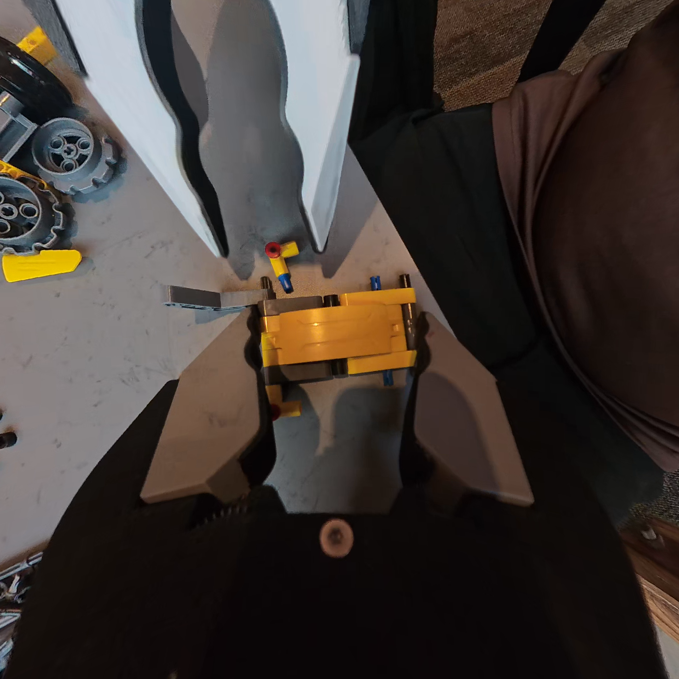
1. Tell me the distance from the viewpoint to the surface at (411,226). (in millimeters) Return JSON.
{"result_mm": 255}
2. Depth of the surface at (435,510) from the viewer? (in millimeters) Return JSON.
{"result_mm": 70}
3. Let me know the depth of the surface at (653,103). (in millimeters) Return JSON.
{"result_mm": 166}
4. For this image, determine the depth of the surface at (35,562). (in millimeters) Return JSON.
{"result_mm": 134}
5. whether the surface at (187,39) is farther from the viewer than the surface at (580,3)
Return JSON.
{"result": false}
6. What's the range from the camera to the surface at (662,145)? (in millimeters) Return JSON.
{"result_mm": 160}
